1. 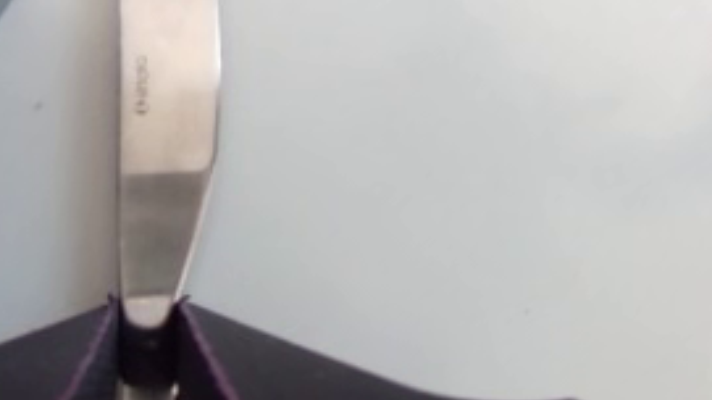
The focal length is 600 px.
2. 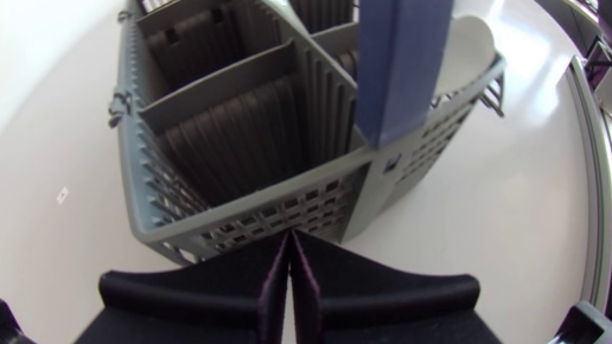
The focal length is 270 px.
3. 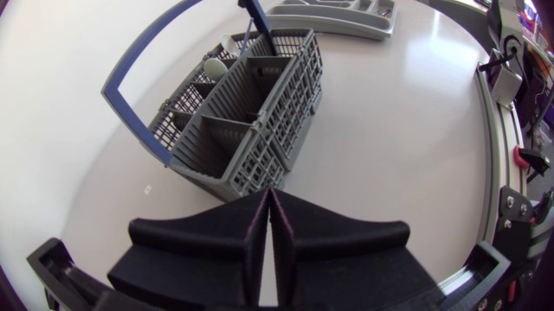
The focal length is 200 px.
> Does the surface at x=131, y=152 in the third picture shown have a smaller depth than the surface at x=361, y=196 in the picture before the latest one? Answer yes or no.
No.
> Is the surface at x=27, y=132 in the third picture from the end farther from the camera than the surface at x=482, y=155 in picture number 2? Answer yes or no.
No.
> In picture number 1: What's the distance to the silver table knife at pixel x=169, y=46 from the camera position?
About 10.6cm.
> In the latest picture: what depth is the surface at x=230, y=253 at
About 3.8cm.
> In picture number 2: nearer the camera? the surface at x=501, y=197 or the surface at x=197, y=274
The surface at x=197, y=274.
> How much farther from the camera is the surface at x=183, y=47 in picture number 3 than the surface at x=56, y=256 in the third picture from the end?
54.2cm.
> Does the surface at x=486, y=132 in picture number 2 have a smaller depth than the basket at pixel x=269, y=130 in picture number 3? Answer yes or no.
No.
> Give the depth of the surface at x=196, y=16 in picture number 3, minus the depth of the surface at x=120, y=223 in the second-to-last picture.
45.1cm.
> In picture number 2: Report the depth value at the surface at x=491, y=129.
About 20.8cm.
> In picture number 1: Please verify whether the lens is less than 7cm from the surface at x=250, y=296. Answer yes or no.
No.
